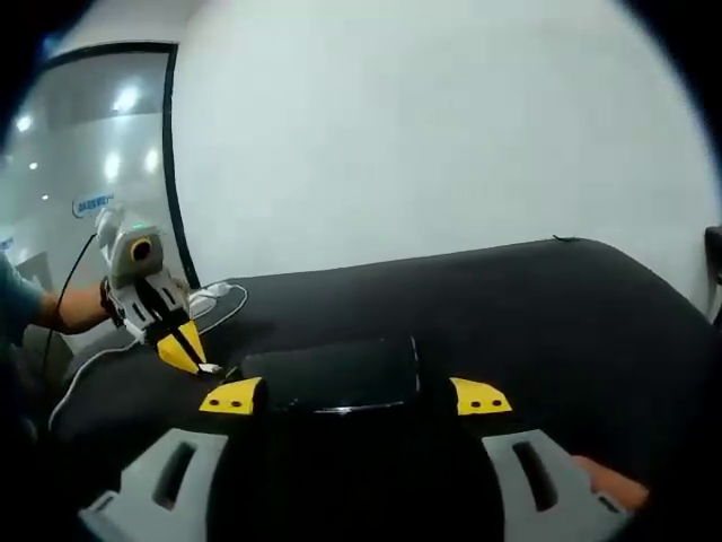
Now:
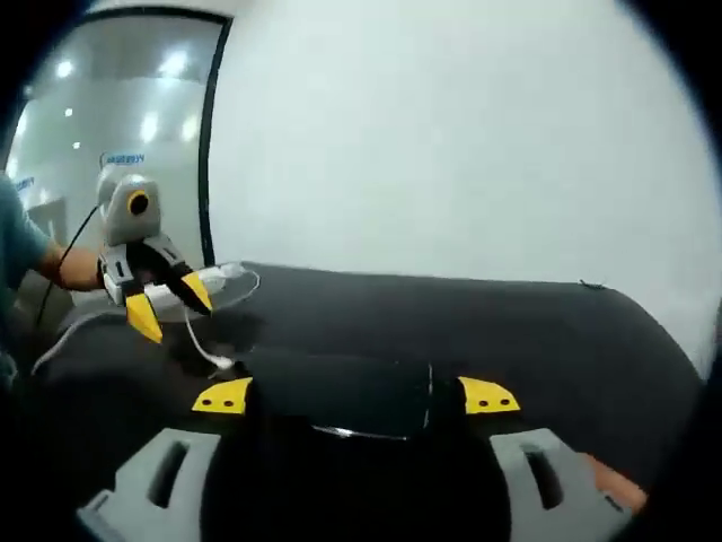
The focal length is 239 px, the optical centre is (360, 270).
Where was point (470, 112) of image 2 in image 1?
[419, 94]
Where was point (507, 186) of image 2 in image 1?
[465, 158]
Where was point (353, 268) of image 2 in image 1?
[334, 264]
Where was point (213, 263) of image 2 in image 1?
[199, 286]
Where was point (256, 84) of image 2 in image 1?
[210, 104]
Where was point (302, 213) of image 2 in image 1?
[276, 221]
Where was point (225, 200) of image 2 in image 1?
[199, 224]
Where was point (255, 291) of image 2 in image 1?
[244, 304]
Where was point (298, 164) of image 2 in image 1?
[263, 174]
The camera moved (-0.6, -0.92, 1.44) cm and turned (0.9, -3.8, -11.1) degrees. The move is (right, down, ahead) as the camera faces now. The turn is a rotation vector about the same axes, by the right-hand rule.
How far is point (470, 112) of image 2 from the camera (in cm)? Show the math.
Match in image 1: (419, 94)
Lens distortion: too large to triangulate
Depth by eye ≈ 32.8 cm
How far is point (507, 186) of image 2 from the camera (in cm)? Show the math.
Match in image 1: (465, 158)
Lens distortion: too large to triangulate
Depth by eye ≈ 33.3 cm
